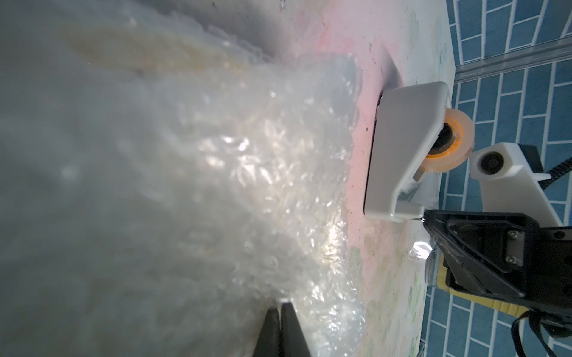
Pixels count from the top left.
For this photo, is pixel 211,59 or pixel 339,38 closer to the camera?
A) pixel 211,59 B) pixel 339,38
A)
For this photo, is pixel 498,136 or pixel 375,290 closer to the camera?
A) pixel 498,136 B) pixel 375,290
B)
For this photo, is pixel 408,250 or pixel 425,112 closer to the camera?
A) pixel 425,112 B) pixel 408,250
A)
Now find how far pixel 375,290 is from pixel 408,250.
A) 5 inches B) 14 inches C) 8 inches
A)
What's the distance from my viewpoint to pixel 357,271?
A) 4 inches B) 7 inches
B)
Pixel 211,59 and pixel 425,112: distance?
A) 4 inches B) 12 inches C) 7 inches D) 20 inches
C)
